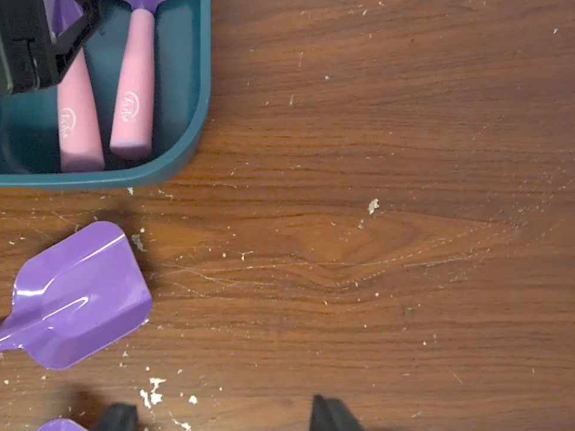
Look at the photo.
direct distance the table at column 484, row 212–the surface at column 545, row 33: 14.4 centimetres
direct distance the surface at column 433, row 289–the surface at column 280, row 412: 12.7 centimetres
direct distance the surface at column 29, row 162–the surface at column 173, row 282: 13.0 centimetres
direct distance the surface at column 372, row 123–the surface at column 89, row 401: 26.3 centimetres
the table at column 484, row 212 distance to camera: 31.0 centimetres
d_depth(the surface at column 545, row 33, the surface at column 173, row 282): 8.3 centimetres
